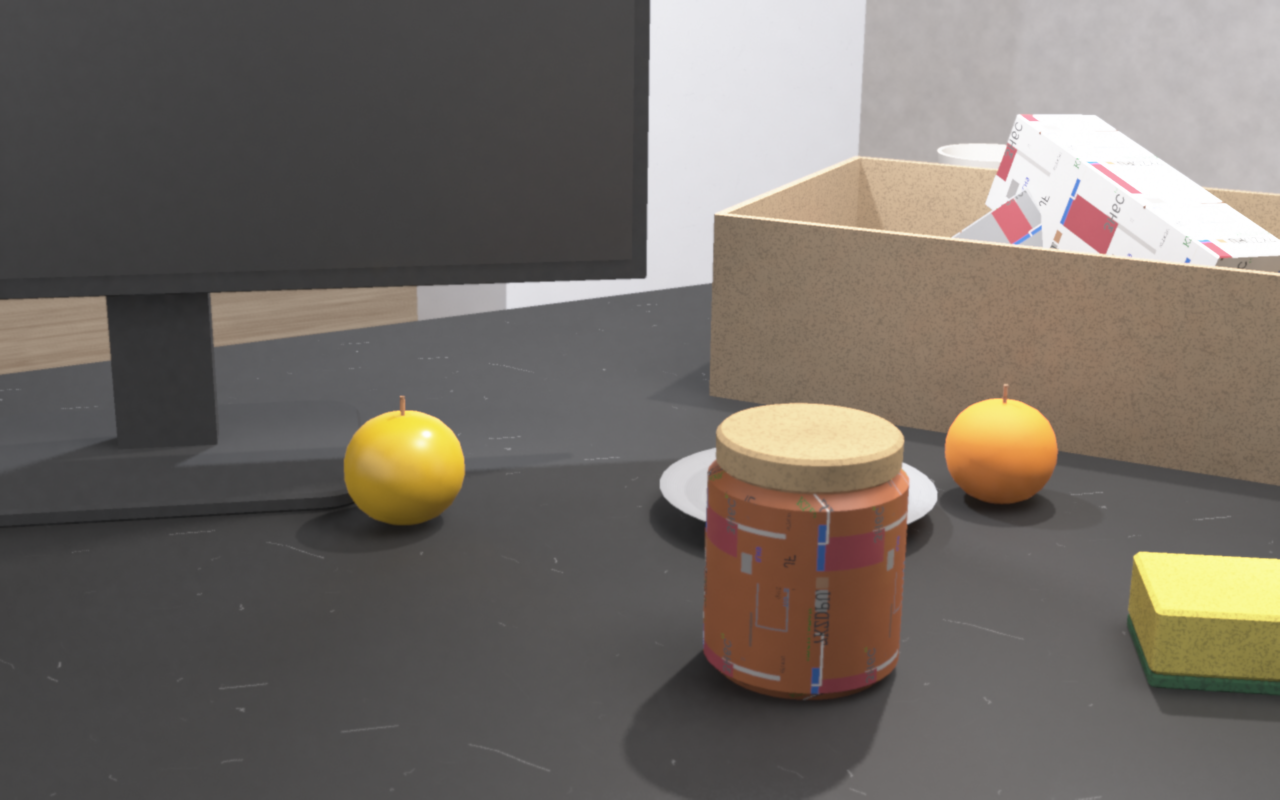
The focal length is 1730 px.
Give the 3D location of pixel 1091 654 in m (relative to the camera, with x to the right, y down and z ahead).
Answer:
(0.200, 0.113, 0.763)

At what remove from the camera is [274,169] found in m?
0.94

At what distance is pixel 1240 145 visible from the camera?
3.82 m

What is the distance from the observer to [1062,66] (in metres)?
4.02

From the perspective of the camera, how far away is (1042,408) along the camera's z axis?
3.367ft

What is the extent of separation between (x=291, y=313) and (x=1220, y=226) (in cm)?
341.3

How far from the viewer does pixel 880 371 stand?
3.501 ft

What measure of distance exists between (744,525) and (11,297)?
46.1 centimetres

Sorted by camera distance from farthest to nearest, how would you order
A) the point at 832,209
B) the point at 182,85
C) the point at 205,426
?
1. the point at 832,209
2. the point at 205,426
3. the point at 182,85

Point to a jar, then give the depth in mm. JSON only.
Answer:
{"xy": [805, 550], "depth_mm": 692}

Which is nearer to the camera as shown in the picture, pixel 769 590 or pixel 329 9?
pixel 769 590

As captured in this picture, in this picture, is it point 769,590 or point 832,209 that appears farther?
point 832,209

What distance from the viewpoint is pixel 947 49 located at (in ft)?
13.71

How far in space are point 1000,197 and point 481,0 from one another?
0.40 meters

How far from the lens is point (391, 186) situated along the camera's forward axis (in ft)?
3.13

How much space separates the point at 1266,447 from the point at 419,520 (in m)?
0.48

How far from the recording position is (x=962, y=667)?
0.75m

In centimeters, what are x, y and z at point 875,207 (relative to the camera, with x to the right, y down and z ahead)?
(17.9, -14.6, 131.0)
